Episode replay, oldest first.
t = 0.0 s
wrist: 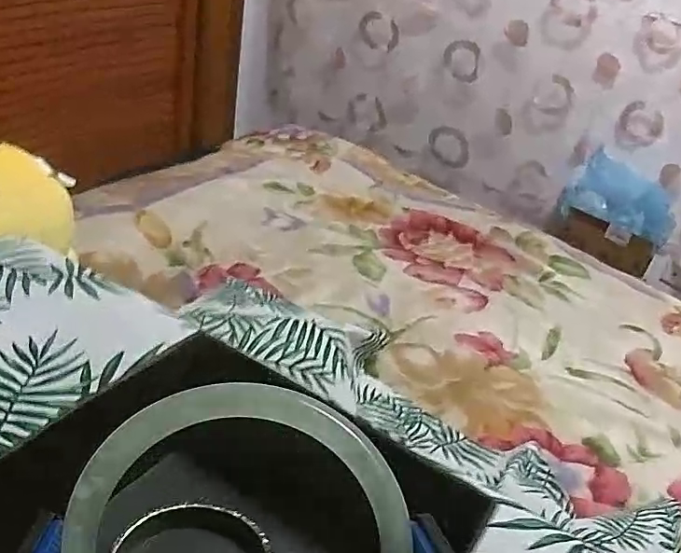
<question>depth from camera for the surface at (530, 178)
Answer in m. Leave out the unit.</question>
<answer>1.92</answer>
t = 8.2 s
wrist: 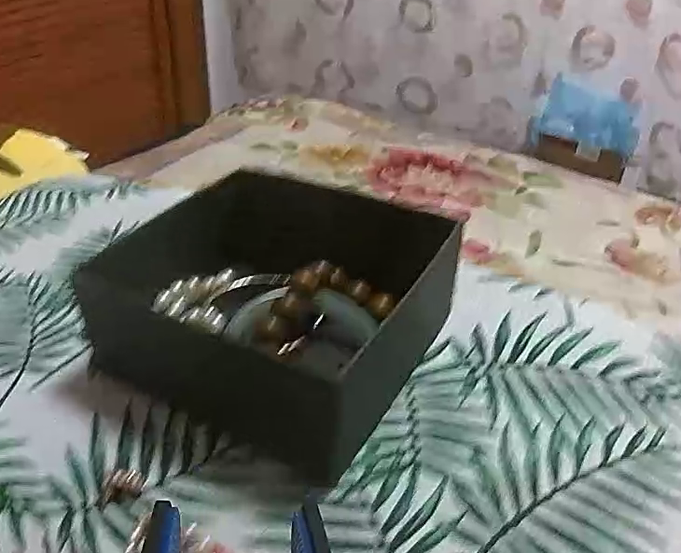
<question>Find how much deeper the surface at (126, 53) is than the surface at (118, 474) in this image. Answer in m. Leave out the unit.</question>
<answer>0.99</answer>
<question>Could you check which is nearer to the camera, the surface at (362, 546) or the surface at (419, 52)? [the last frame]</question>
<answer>surface at (362, 546)</answer>
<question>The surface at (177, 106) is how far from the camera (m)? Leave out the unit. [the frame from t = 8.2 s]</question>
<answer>1.42</answer>
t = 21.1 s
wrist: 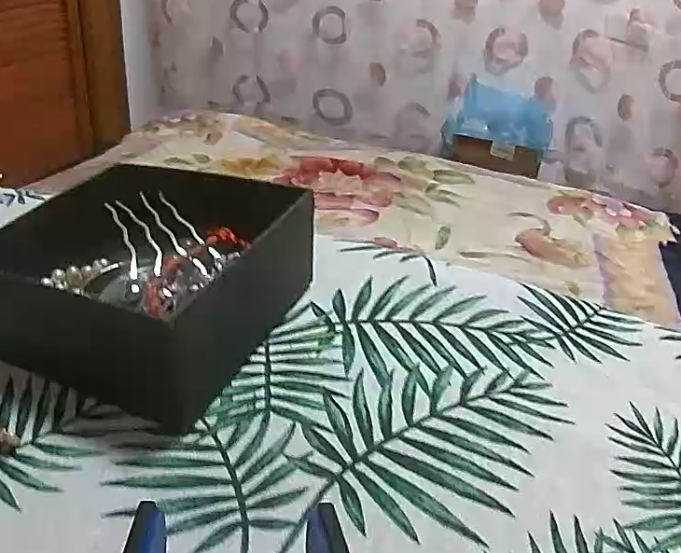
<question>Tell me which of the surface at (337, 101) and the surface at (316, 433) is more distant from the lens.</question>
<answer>surface at (337, 101)</answer>
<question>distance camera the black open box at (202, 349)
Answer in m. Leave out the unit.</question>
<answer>0.21</answer>
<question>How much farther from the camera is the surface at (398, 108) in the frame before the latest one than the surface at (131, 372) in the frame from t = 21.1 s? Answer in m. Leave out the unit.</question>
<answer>1.93</answer>
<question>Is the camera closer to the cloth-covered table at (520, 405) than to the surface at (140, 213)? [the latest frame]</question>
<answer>Yes</answer>
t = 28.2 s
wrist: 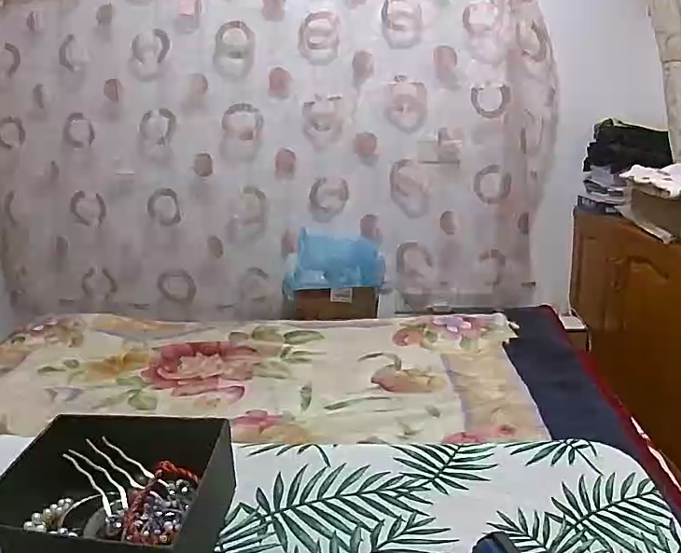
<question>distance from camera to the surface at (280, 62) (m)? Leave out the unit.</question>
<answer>2.07</answer>
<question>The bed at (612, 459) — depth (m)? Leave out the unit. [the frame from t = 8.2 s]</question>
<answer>0.22</answer>
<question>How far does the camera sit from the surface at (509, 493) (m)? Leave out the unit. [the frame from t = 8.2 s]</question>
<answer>0.20</answer>
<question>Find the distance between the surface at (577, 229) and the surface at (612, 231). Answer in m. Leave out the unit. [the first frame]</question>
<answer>0.11</answer>
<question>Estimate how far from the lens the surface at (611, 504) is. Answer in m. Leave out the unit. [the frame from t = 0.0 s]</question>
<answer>0.59</answer>
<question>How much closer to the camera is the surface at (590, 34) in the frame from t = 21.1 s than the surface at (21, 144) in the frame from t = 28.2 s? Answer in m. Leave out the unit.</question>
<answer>0.29</answer>
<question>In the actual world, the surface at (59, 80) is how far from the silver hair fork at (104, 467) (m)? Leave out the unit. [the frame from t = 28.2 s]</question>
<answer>2.12</answer>
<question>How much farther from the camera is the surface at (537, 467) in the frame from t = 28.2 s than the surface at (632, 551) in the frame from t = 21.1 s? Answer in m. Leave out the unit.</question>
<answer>0.21</answer>
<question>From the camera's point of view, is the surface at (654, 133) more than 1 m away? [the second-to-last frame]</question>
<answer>Yes</answer>
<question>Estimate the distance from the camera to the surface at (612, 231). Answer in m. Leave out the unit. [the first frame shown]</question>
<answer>1.64</answer>
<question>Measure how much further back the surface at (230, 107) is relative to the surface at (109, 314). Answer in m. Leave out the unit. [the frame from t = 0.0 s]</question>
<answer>1.90</answer>
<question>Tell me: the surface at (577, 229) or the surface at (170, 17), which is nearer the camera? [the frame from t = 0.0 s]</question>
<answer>surface at (170, 17)</answer>
